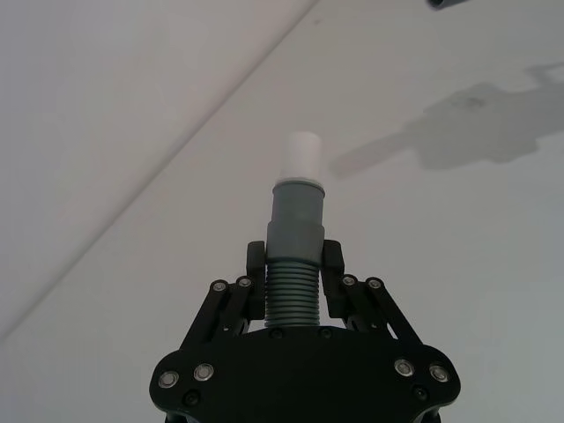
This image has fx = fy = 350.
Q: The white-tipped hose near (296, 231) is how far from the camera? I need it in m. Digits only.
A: 0.160
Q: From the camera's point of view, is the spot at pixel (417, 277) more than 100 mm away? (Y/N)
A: Y.
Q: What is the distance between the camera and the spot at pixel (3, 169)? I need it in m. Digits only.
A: 0.308
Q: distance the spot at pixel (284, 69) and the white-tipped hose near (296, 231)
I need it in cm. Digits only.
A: 42.1
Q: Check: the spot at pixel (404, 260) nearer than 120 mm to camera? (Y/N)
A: N.
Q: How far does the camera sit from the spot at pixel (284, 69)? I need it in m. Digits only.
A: 0.521
